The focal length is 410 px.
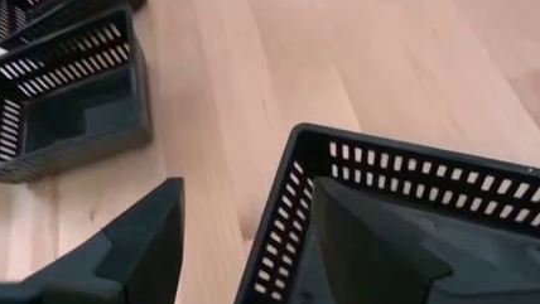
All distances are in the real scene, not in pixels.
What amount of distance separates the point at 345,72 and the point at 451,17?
0.085m

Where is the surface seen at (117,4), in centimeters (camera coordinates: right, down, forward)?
(-14.6, -14.2, 37.1)

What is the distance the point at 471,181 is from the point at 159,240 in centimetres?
19.3

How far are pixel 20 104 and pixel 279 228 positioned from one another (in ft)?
0.949

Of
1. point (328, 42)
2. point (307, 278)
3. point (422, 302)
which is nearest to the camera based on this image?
point (422, 302)

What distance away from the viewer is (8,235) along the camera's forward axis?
1.025ft

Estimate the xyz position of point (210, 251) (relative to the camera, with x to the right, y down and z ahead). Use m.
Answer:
(-0.041, 0.067, 0.276)

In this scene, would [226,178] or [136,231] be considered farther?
[226,178]

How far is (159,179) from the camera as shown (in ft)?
1.001

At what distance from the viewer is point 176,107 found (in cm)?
32.9

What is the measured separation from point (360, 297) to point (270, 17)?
11.73 inches

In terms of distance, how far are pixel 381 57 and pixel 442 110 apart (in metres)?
0.058

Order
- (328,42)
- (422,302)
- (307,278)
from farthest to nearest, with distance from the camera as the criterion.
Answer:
(328,42) → (307,278) → (422,302)

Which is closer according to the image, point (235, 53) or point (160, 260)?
point (160, 260)

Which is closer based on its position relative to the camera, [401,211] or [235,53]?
[401,211]

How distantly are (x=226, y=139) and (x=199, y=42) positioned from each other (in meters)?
0.101

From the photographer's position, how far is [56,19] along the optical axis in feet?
1.161

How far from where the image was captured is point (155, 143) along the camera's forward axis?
12.54 inches

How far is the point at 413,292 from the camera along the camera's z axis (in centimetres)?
6.8

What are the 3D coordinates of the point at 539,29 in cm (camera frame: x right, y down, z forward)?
(17.8, -8.2, 29.1)

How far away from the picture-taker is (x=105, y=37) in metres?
0.331

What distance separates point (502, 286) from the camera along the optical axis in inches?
2.31

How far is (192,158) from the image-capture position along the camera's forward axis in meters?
0.307
